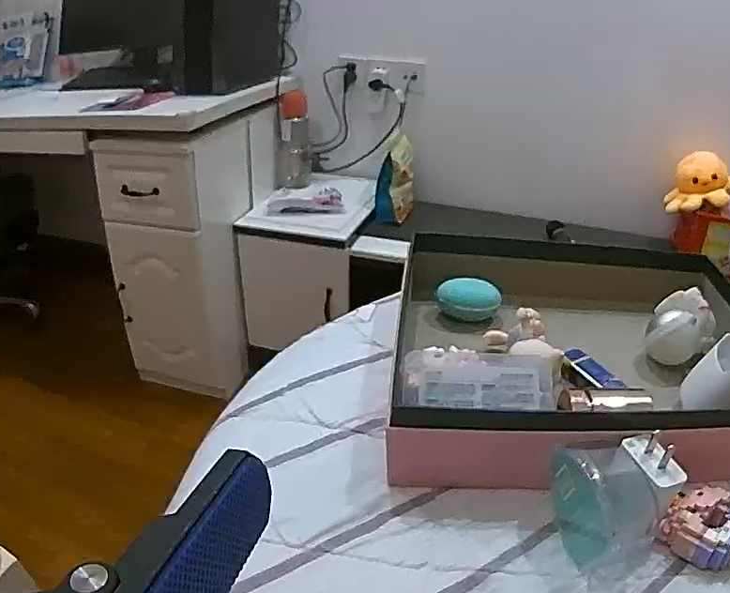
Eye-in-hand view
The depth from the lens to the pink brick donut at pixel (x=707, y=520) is 0.8 ft.
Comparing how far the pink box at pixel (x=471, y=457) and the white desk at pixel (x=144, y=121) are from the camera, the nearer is the pink box.
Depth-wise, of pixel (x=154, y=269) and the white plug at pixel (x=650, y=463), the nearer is the white plug at pixel (x=650, y=463).
